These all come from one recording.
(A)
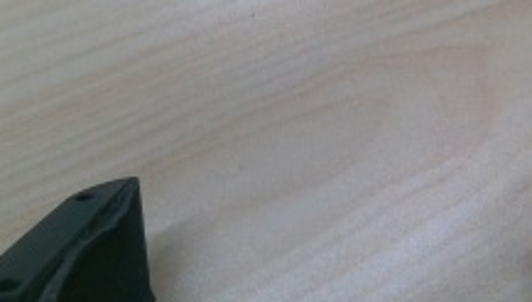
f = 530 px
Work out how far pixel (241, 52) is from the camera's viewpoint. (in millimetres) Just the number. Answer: 136
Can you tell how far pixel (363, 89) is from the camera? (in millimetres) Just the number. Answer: 127
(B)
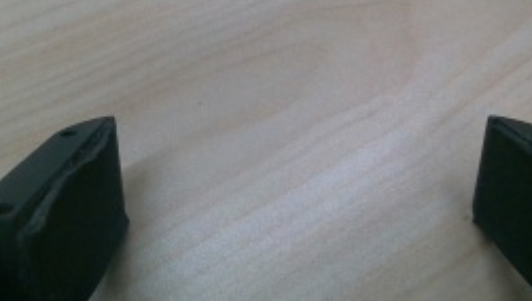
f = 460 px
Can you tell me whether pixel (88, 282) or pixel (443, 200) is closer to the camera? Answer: pixel (88, 282)
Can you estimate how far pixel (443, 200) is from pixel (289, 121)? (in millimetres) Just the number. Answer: 41
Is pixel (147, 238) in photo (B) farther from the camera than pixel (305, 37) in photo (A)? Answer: no
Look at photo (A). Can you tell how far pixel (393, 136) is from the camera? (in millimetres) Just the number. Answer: 120
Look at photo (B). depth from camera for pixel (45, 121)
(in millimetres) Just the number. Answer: 115
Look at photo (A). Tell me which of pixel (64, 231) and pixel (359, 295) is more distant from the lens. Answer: pixel (359, 295)
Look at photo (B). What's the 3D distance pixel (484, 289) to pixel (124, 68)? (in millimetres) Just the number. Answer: 101
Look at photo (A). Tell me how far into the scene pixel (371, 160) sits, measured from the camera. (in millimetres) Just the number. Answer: 117
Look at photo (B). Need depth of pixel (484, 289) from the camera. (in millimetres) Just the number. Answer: 100
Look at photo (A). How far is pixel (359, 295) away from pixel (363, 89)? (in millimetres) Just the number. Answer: 50
